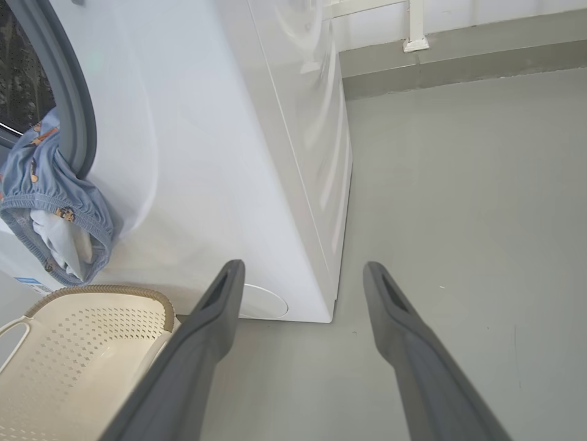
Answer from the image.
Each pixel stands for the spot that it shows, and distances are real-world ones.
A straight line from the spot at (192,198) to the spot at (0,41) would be 432 millimeters long.
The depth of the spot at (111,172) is 296 millimeters.
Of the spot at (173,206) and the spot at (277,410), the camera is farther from the spot at (277,410).
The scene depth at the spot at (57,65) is 218 millimeters.
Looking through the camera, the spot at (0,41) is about 408 millimeters away.
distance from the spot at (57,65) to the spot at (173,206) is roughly 138 millimeters
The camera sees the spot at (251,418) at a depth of 384 millimeters.
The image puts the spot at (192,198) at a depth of 271 millimeters.
